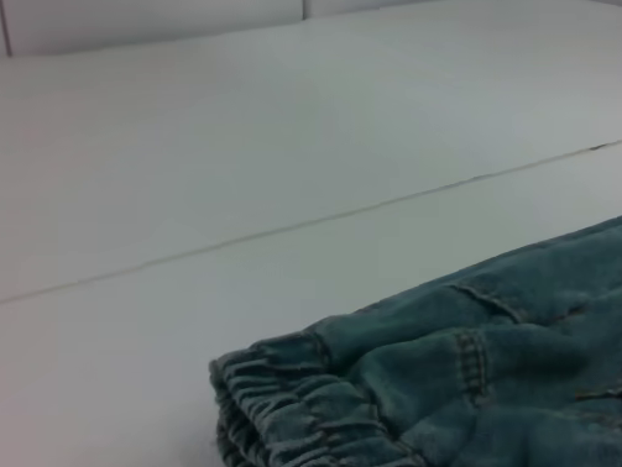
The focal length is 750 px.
Operator: Which is the closer of the two, the surface at column 566, row 383 or the surface at column 19, row 349? Answer in a sentence.
Robot: Between the surface at column 19, row 349 and the surface at column 566, row 383, the nearer to the camera turns out to be the surface at column 566, row 383.
Operator: Which is closest to the camera between the surface at column 36, row 226 and the surface at column 256, row 147? Answer in a sentence.
Robot: In the depth comparison of the surface at column 36, row 226 and the surface at column 256, row 147, the closer one is the surface at column 36, row 226.
Operator: Depth of the surface at column 120, row 21 from the viewer? Answer in a sentence.
Robot: Looking through the camera, the surface at column 120, row 21 is about 0.933m away.
Operator: How far away does the surface at column 587, row 287 sit from the point where this was shot? Answer in a sentence.
Robot: The camera is separated from the surface at column 587, row 287 by 0.313m.
Operator: the depth at the surface at column 167, row 224? Answer in a sentence.
Robot: The photo places the surface at column 167, row 224 at a depth of 0.463m.
Operator: Can you measure the surface at column 566, row 383 to the surface at column 256, row 147? Answer in a sentence.
Robot: distance from the surface at column 566, row 383 to the surface at column 256, row 147 is roughly 0.365m
